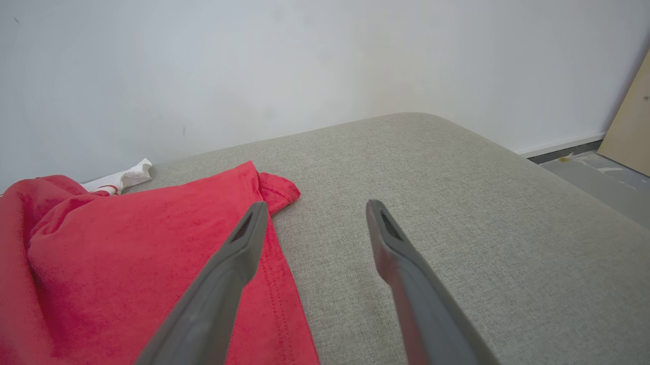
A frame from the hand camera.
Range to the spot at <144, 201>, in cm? 22.3 cm from the camera.
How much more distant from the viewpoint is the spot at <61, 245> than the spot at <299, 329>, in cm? Approximately 3.8 cm.
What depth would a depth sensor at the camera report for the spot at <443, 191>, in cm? 24.0 cm or so.
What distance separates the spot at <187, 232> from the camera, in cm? Approximately 20.1 cm.
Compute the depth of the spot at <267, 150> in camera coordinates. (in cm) It's roughly 36.3 cm from the lens.
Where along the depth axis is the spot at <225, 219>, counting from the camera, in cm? Roughly 20.8 cm.
